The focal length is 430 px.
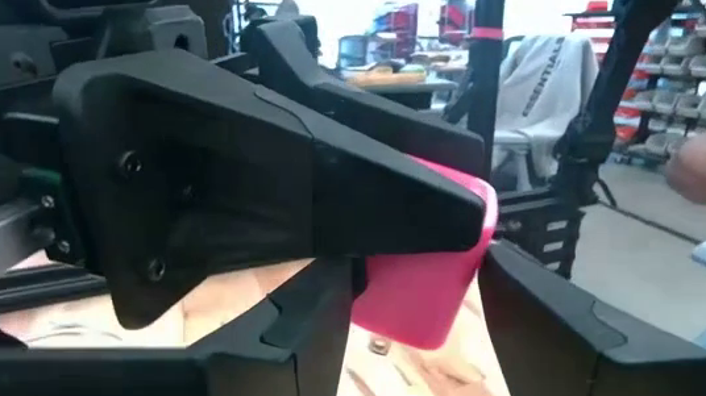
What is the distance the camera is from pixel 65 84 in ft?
0.28

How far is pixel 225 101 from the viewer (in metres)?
0.09

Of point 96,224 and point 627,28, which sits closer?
point 96,224

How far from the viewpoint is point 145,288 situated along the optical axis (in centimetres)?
10.5

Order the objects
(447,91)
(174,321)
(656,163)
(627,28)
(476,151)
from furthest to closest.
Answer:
(656,163) > (447,91) > (627,28) > (174,321) > (476,151)

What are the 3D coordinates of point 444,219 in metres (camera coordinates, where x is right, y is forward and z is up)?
(0.020, 0.090, -0.004)

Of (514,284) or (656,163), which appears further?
(656,163)

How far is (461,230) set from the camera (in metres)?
0.09

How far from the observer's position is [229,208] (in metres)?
0.10

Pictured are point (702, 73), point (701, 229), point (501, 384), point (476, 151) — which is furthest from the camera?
point (702, 73)

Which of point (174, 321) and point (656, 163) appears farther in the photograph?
point (656, 163)

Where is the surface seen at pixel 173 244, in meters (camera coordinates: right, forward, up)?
(-0.043, 0.104, -0.011)

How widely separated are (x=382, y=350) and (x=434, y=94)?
720 millimetres

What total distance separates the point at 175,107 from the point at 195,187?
0.02m

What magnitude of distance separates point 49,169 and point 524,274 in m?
0.10

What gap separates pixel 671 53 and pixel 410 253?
3606mm

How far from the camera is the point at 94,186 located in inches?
3.50

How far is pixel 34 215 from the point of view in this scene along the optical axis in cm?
9.6

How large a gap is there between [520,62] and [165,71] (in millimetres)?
1730

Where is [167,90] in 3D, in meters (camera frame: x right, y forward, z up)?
(-0.037, 0.086, 0.021)

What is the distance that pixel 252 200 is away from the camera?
0.10 metres

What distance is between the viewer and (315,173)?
89 millimetres

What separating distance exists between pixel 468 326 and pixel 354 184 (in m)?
0.43
